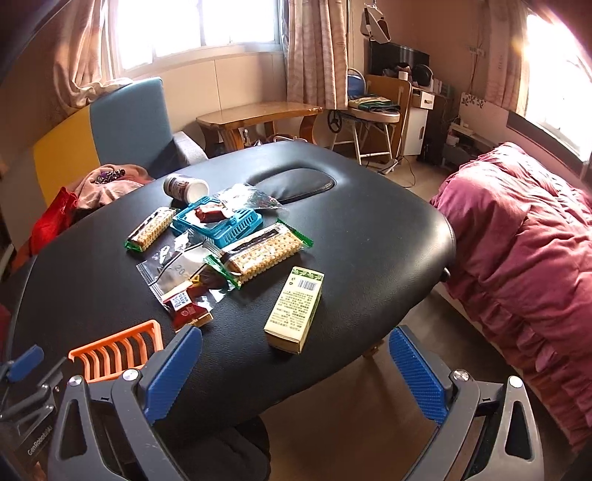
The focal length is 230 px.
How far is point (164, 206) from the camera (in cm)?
38.9
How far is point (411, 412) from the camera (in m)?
0.533
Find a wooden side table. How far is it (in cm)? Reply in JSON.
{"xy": [255, 114], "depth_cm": 86.8}
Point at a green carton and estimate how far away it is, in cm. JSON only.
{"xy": [296, 309], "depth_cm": 18.8}
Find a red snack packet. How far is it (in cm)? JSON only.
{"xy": [187, 309], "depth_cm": 20.0}
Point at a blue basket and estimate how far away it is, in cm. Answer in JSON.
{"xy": [220, 223], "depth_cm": 29.2}
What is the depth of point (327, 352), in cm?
20.2
